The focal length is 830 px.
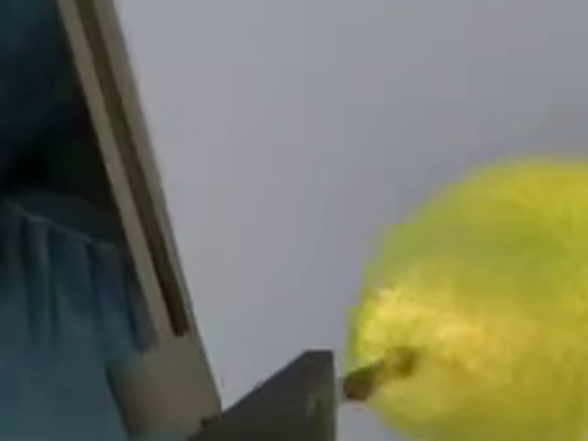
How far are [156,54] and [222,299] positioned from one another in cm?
7.7

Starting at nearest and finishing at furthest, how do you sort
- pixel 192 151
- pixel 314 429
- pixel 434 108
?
pixel 314 429 → pixel 434 108 → pixel 192 151

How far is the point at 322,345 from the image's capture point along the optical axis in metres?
0.232

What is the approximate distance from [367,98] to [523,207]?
0.091 metres

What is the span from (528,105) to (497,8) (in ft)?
0.087

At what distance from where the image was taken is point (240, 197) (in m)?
0.244

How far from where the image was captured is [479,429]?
129 millimetres

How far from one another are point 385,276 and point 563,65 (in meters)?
0.098

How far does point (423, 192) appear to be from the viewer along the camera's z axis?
8.62 inches

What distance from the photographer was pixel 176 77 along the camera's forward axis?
0.255 metres

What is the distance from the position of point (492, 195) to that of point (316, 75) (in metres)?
0.097

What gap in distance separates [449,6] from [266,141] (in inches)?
2.53

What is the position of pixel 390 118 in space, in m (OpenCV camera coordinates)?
(0.027, -0.028, 0.224)

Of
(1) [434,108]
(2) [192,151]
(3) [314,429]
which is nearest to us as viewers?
(3) [314,429]

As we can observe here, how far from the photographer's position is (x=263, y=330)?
0.241 metres

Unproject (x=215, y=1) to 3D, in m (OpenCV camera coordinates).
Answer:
(-0.022, -0.064, 0.249)

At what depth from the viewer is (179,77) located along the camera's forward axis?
25.5 centimetres

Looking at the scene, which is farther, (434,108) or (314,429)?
(434,108)

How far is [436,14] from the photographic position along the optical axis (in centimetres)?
21.8

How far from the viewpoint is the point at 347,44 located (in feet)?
0.753

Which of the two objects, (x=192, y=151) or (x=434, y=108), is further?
(x=192, y=151)

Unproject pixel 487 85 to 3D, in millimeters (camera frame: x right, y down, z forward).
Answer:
(51, -35, 211)

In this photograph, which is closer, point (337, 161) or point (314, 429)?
point (314, 429)
